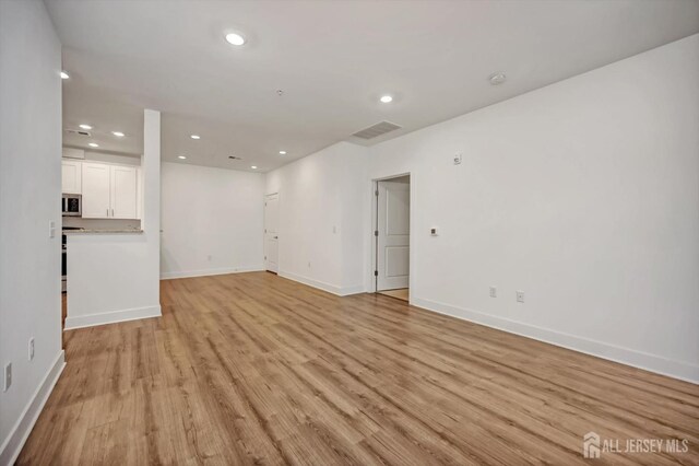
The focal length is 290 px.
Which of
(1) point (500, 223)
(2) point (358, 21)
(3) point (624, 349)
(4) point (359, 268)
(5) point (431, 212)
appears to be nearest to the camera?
(2) point (358, 21)

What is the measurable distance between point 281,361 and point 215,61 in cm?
277

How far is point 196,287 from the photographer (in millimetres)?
5723

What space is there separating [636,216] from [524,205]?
2.97ft

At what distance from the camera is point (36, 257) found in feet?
6.07

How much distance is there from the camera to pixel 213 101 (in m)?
3.45

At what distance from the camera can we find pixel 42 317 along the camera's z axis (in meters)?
1.97

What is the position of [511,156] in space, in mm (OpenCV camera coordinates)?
(1876, -878, 3326)

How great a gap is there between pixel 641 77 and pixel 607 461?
116 inches

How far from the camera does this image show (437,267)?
4.16m

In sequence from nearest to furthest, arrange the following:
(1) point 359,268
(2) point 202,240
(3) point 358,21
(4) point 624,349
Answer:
(3) point 358,21, (4) point 624,349, (1) point 359,268, (2) point 202,240

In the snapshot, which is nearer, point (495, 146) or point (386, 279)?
point (495, 146)

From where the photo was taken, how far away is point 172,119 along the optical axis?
407 cm

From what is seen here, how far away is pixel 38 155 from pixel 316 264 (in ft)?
14.0

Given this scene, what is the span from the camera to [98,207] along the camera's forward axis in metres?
5.83

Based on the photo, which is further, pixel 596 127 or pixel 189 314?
pixel 189 314

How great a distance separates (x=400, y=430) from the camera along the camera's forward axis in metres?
1.69

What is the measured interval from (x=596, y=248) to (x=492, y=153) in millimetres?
1494

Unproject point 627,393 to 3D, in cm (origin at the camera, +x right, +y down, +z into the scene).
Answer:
(203, 117, 210)

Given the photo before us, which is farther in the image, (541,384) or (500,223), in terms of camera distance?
(500,223)

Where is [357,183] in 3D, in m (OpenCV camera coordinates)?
(0.15, -0.92, 5.32)

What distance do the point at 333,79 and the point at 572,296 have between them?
3233 mm

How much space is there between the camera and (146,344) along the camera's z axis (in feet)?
9.57
